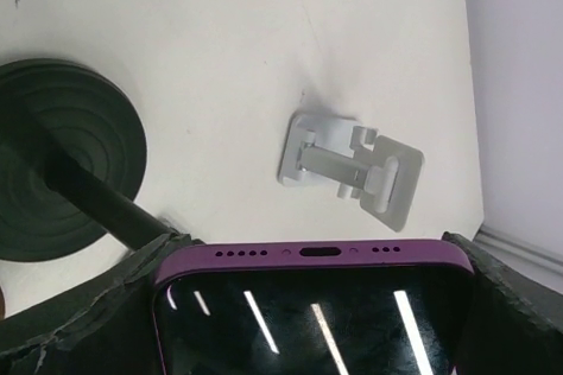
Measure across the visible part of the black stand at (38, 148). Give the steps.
Real span: about 10.9 cm
Edge pixels: (28, 61), (52, 258)
Span in the image = sqrt((52 - 28)^2 + (258 - 61)^2) = 198 px
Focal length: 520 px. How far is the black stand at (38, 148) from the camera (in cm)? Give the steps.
Distance from the camera = focal length * real span / span in the image = 520 * 10.9 / 198 = 28.6 cm
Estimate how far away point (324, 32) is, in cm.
44.5
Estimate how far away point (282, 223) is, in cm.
47.9
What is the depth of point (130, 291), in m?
0.091
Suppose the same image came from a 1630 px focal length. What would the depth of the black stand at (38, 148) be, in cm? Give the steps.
Distance from the camera = focal length * real span / span in the image = 1630 * 10.9 / 198 = 89.7 cm
